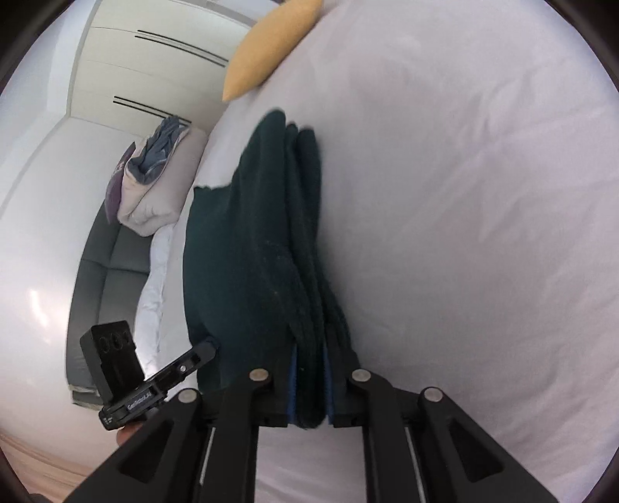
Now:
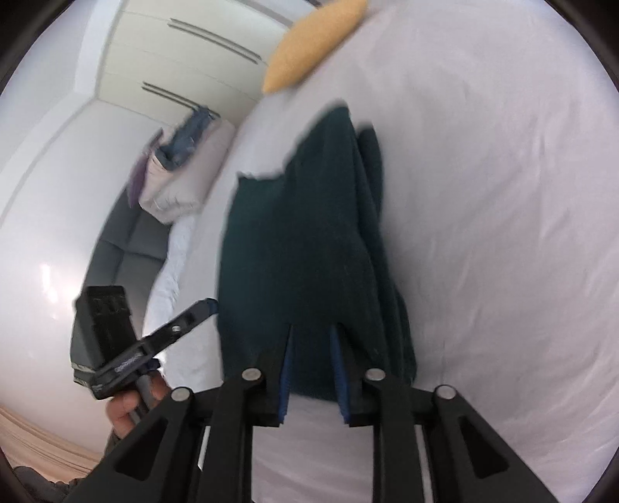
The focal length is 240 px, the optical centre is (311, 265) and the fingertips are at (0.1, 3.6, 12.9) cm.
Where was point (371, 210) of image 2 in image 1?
[302, 223]
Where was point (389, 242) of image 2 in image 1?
[328, 251]
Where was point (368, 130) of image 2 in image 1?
[304, 135]
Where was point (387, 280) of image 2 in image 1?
[317, 295]
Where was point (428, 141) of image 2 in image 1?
[367, 137]
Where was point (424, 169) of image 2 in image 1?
[360, 168]
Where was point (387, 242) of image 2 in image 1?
[324, 251]
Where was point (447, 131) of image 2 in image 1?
[385, 124]
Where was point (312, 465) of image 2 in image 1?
[276, 469]
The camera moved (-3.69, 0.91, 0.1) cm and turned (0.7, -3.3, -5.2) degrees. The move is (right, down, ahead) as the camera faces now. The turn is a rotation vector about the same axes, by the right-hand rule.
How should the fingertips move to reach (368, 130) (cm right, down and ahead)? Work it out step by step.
In image 1: (304, 135)
Lens distortion: too large to triangulate
Depth by eye: about 20.6 cm
Right of the camera: about 5.7 cm
Down from the camera: about -13.4 cm
Offset = (right, down, depth) - fingertips = (5.7, -13.4, 20.6) - (0.1, 3.6, 12.9) = (5.6, -17.0, 7.7) cm
Between the fingers? no
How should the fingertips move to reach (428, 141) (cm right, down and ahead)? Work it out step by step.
In image 1: (367, 137)
Lens distortion: too large to triangulate
Depth by eye: about 16.5 cm
Right of the camera: about 9.9 cm
Down from the camera: about -10.5 cm
Offset = (right, down, depth) - fingertips = (9.9, -10.5, 16.5) - (0.1, 3.6, 12.9) = (9.8, -14.1, 3.6) cm
Between the fingers? no
